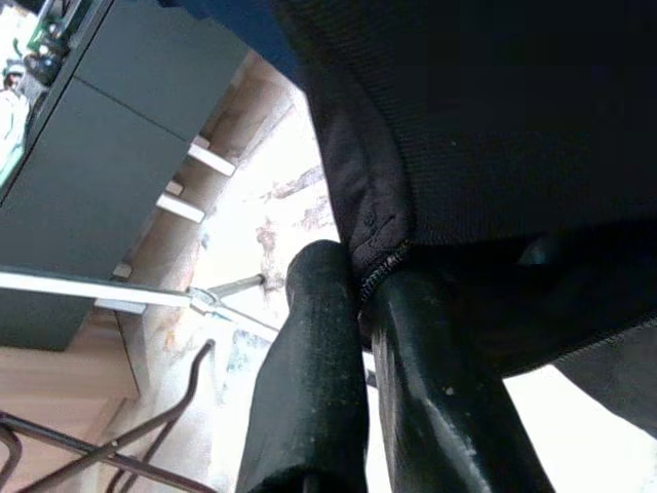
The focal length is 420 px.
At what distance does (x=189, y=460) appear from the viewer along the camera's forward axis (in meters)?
1.055

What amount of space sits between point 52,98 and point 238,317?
667 millimetres

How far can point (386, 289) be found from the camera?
0.239ft

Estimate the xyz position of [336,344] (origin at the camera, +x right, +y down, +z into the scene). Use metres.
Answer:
(0.001, 0.014, 0.062)

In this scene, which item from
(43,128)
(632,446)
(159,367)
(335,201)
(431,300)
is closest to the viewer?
(431,300)

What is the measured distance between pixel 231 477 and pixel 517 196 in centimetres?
105.8

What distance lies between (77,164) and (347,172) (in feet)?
3.770

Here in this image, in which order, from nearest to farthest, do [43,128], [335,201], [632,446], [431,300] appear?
[431,300] → [335,201] → [632,446] → [43,128]

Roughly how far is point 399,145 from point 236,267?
1.150 meters

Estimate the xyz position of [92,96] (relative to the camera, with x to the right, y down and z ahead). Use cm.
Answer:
(-56.2, -36.3, 96.8)

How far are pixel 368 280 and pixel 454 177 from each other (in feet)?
0.080

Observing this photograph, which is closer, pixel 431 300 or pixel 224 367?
pixel 431 300

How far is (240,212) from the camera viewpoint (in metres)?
1.268

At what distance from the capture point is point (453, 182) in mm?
73

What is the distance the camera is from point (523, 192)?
7.5 centimetres

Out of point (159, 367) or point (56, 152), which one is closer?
point (56, 152)

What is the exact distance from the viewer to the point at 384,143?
7.5 centimetres

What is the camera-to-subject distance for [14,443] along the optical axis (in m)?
0.724

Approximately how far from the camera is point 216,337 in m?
1.149

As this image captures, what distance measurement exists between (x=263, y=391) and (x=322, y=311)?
0.050 ft

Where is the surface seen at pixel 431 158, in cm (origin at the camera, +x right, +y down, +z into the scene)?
(1.8, -1.6, 7.3)

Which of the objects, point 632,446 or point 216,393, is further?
point 216,393

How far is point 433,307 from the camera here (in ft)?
0.215
